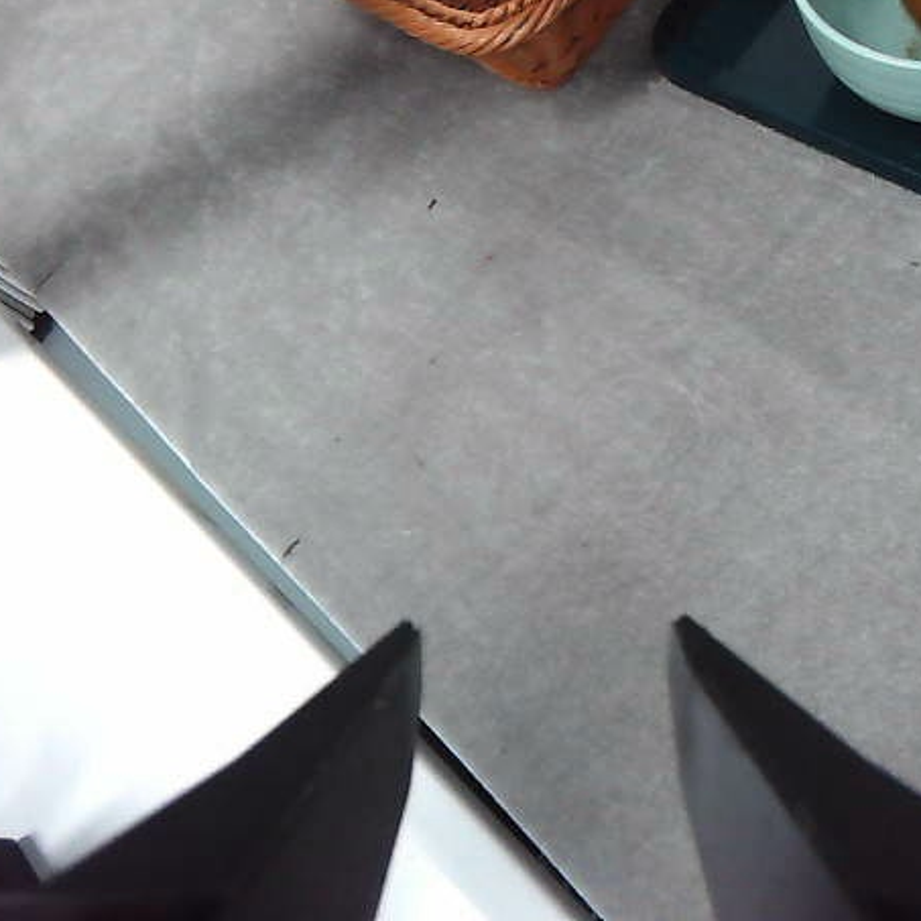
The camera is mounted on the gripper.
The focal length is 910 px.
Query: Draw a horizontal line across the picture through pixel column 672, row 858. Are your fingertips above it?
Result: yes
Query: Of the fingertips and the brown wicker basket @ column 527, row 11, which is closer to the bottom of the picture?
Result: the fingertips
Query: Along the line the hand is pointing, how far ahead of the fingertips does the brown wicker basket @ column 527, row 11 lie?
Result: 26.5 cm
